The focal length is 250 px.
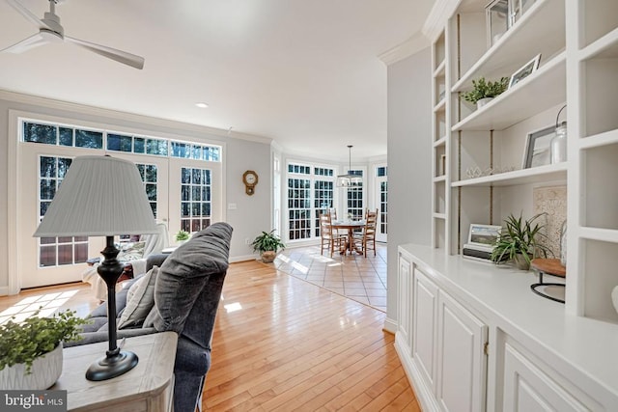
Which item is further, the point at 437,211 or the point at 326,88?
the point at 326,88

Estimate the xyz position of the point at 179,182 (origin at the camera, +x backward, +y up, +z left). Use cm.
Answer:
(-456, 42, 235)

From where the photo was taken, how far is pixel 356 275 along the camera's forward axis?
4227mm

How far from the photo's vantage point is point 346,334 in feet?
7.73

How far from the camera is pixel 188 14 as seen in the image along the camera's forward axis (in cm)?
187

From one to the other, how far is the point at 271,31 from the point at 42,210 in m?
4.02

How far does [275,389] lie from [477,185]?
1.93 meters

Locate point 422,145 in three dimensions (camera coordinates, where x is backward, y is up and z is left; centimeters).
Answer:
(-219, 53, -99)

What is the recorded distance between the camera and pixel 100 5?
178 centimetres

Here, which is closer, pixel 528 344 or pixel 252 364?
pixel 528 344

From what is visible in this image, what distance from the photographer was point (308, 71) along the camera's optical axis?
106 inches

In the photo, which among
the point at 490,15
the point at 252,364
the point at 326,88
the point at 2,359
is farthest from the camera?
the point at 326,88

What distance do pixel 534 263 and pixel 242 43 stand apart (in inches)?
100

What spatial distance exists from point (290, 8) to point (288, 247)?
555 centimetres

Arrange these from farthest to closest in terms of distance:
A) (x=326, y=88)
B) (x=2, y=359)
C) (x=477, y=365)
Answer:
(x=326, y=88), (x=477, y=365), (x=2, y=359)

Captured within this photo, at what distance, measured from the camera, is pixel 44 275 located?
358cm

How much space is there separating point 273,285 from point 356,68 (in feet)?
9.96

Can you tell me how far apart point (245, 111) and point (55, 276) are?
3.67 meters

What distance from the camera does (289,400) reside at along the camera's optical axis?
1.57 m

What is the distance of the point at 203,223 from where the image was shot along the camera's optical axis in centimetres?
486

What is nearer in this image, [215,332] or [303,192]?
[215,332]

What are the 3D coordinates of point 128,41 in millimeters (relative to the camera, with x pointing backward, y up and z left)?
(-2195, 1431, 1569)

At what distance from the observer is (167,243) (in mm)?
3602
